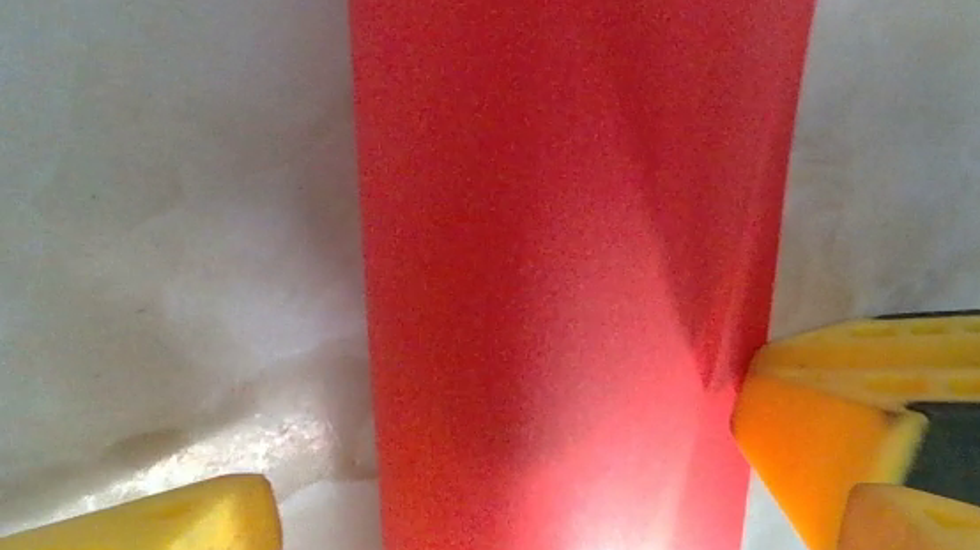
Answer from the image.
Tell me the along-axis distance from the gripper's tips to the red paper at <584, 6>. about 5.0 centimeters
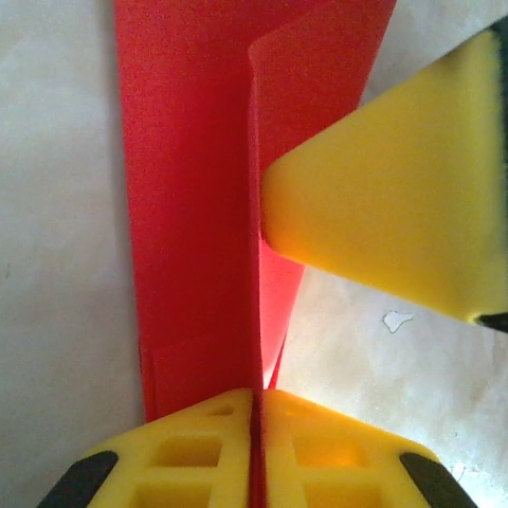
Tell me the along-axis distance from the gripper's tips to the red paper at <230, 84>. about 3.0 centimeters
